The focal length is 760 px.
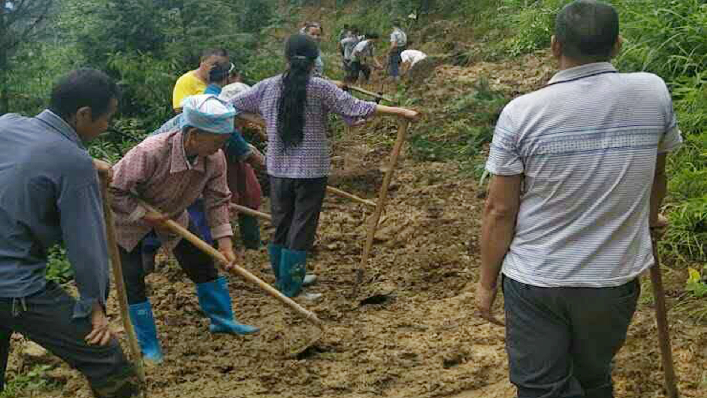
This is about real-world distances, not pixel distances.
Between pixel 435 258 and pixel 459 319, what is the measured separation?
1217mm

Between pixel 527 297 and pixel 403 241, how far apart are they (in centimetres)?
442

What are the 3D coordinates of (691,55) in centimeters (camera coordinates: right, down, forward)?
(286, -121, 644)

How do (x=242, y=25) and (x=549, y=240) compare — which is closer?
(x=549, y=240)

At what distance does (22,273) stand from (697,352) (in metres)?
3.18

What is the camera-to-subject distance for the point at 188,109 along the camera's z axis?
4.14 m

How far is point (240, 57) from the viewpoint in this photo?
1045 centimetres

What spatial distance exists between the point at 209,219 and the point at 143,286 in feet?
1.83

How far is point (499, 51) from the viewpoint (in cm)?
1188

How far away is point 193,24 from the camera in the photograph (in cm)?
1011

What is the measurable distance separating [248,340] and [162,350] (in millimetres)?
545

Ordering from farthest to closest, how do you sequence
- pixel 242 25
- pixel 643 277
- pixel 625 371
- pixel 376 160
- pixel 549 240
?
pixel 242 25
pixel 376 160
pixel 643 277
pixel 625 371
pixel 549 240

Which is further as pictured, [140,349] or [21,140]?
[140,349]

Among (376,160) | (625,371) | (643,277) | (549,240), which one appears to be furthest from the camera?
(376,160)

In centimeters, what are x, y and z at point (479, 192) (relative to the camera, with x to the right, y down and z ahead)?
(124, -6, 746)

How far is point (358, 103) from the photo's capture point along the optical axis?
5.21m

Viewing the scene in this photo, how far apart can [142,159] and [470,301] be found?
2.50m

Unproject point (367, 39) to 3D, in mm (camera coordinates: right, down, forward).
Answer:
(321, -3602, 17266)

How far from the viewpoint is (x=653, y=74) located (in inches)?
98.2

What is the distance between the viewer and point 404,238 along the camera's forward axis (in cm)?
704

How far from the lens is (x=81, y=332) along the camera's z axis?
9.88 ft

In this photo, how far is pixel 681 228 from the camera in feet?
16.3

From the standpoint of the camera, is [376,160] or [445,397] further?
[376,160]
